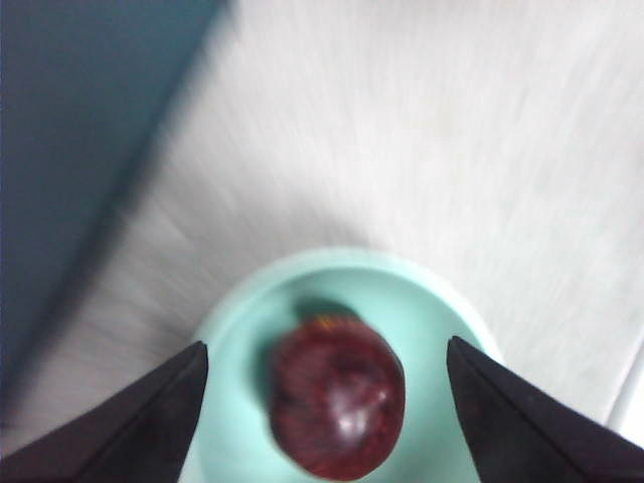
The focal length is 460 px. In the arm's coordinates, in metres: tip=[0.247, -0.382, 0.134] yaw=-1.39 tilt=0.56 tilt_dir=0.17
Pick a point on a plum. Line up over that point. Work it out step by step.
Plum: at (337, 395)
Spot straight below the gripper: (331, 347)
Offset right in the image ≈ 0.002 m
Offset up in the image ≈ -0.017 m
Image right, in the arm's axes = (cos(yaw), sin(yaw)) = (cos(-1.39), sin(-1.39)) = (0.180, -0.984)
Image up, in the arm's axes = (-sin(yaw), cos(yaw)) = (0.984, 0.180)
Move = offset right * image right + offset up * image up = 0.002 * (0.180, -0.984) + (-0.017) * (0.984, 0.180) = (-0.016, -0.005) m
Goal = tip + move = (0.247, -0.382) + (-0.016, -0.005) = (0.231, -0.387) m
Distance to move = sqrt((-0.016)^2 + (-0.005)^2) = 0.017 m
Lined up before the move (within 0.02 m)? 0.017 < 0.02, so yes
